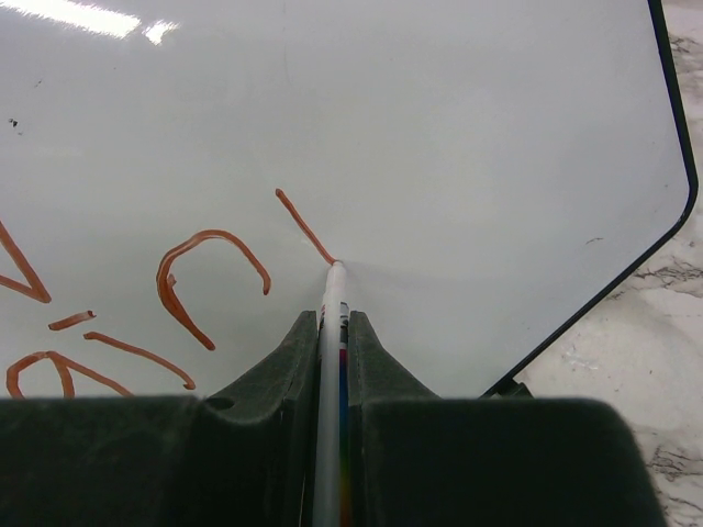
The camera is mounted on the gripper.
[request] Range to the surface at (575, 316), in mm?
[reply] ~258 millimeters
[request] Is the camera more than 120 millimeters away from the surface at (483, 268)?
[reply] yes
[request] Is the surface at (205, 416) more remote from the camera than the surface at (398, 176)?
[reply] no
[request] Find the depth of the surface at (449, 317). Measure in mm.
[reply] ~224 millimeters
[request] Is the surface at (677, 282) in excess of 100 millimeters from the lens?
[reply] yes
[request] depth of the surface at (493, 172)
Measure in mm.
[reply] ~198 millimeters
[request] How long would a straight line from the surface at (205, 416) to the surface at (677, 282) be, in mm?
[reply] ~321 millimeters
